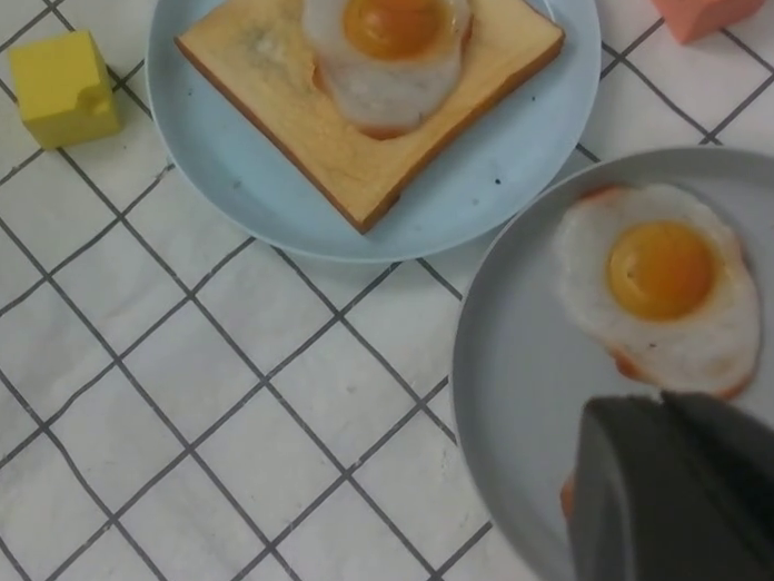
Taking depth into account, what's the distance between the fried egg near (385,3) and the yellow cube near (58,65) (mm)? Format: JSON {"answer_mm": 137}
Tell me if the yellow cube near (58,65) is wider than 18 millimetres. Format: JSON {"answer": true}
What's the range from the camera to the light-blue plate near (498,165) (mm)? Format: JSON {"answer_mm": 415}
